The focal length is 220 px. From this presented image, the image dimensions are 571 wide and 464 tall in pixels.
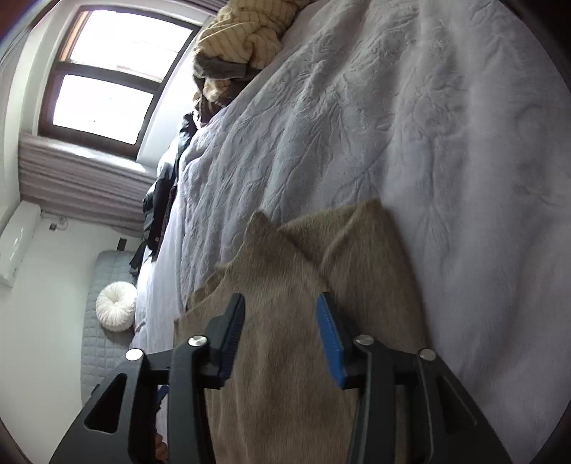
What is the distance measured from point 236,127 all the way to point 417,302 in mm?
293

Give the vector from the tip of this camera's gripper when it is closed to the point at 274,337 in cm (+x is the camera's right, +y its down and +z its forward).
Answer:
(-0.6, 3.3, 2.1)

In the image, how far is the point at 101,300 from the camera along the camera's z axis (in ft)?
3.708

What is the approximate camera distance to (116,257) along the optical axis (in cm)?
153.1

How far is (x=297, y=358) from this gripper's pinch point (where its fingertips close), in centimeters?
4.2

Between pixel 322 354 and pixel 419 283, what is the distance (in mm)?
72

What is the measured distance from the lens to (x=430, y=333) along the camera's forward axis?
7.7cm

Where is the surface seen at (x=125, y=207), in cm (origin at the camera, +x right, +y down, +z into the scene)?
(-152.9, -35.3, 174.7)

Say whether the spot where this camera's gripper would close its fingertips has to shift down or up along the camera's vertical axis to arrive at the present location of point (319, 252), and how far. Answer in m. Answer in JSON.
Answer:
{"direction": "up", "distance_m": 0.030}

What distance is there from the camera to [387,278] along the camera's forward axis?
3.89 inches

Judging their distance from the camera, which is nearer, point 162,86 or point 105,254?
point 162,86

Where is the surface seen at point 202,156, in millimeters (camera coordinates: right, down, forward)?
(-163, -183, 416)

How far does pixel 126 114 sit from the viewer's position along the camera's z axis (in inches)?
51.81

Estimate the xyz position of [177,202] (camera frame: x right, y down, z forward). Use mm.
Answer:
(-328, -130, 641)

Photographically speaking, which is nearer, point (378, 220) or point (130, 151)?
point (378, 220)

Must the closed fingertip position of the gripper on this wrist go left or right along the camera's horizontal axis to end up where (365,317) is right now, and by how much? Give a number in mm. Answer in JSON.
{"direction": "right", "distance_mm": 43}

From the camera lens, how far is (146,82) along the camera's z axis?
1188mm

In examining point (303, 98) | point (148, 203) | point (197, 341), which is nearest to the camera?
point (197, 341)

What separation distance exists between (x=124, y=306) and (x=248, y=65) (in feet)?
4.918

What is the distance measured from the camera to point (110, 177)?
1442mm

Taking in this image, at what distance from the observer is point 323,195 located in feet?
0.526

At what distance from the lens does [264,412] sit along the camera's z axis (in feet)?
0.435

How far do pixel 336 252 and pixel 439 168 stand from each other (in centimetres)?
7.6

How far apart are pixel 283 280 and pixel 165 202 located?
0.752 m

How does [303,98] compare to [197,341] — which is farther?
[303,98]

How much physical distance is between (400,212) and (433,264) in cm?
3.5

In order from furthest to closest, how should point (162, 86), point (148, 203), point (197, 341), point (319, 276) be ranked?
1. point (162, 86)
2. point (148, 203)
3. point (319, 276)
4. point (197, 341)
